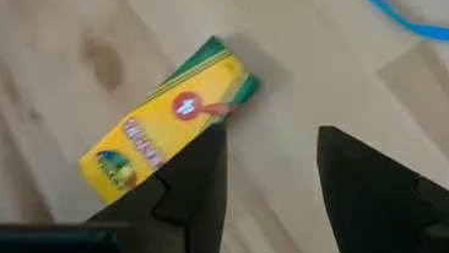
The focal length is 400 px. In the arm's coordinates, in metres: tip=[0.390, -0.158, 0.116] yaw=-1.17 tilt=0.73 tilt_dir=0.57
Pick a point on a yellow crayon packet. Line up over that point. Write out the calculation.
Yellow crayon packet: at (171, 119)
Where the gripper would land: (286, 187)
Error right in the picture ≈ -0.056 m
Error up in the picture ≈ 0.032 m
Picture right, in the arm's axes = (cos(yaw), sin(yaw)) = (cos(-1.17), sin(-1.17)) = (0.390, -0.921)
Picture up, in the arm's axes = (-sin(yaw), cos(yaw)) = (0.921, 0.390)
Move = error right * picture right + error up * picture up = -0.056 * (0.390, -0.921) + 0.032 * (0.921, 0.390) = (0.008, 0.064) m
Target = tip + move = (0.390, -0.158) + (0.008, 0.064) = (0.398, -0.094) m
Distance to move = sqrt(0.008^2 + 0.064^2) = 0.064 m
Lined up before moving (within 0.02 m)? 0.064 >= 0.02, so no
